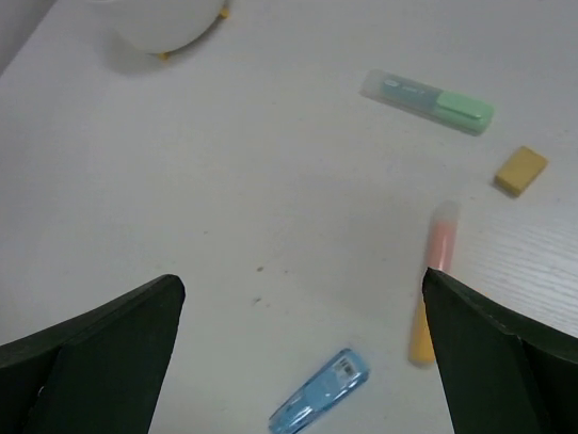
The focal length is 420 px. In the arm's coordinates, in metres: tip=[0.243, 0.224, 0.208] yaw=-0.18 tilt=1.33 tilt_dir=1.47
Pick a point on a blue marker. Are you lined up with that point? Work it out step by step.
Blue marker: at (343, 373)
Spot straight below the gripper: (388, 355)
Error right in the picture ~ -0.031 m
Error up in the picture ~ -0.012 m
Picture right, in the arm's axes = (cos(yaw), sin(yaw)) = (cos(-0.18), sin(-0.18)) = (0.984, -0.179)
Picture up, in the arm's axes = (-sin(yaw), cos(yaw)) = (0.179, 0.984)
Move = error right * picture right + error up * picture up = -0.031 * (0.984, -0.179) + (-0.012) * (0.179, 0.984) = (-0.033, -0.006) m
Target = tip + move = (0.243, 0.224) + (-0.033, -0.006) = (0.210, 0.218) m
Length of the move = sqrt((-0.033)**2 + (-0.006)**2) = 0.034 m
Lined up (within 0.02 m)? 0.034 >= 0.02, so no
